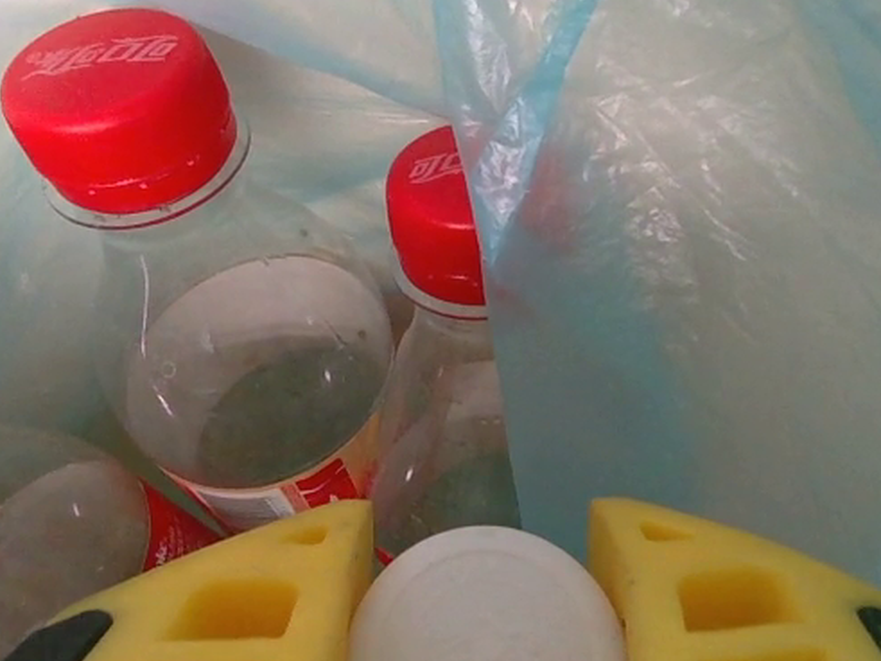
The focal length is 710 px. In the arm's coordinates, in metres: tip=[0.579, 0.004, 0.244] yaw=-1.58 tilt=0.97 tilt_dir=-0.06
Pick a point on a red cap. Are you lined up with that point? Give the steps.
Red cap: pixel (115, 99)
Where the gripper would land, going straight down: (469, 534)
Offset right in the image ≈ -0.054 m
Offset up in the image ≈ 0.058 m
Image right, in the arm's axes = (cos(yaw), sin(yaw)) = (cos(-1.58), sin(-1.58)) = (-0.009, -1.000)
Image up, in the arm's axes = (-sin(yaw), cos(yaw)) = (1.000, -0.009)
Move = offset right * image right + offset up * image up = -0.054 * (-0.009, -1.000) + 0.058 * (1.000, -0.009) = (0.058, 0.053) m
Goal = tip + move = (0.579, 0.004) + (0.058, 0.053) = (0.637, 0.057) m
Length of the move = sqrt(0.058^2 + 0.053^2) = 0.079 m
Lined up (within 0.02 m)? 0.079 >= 0.02, so no
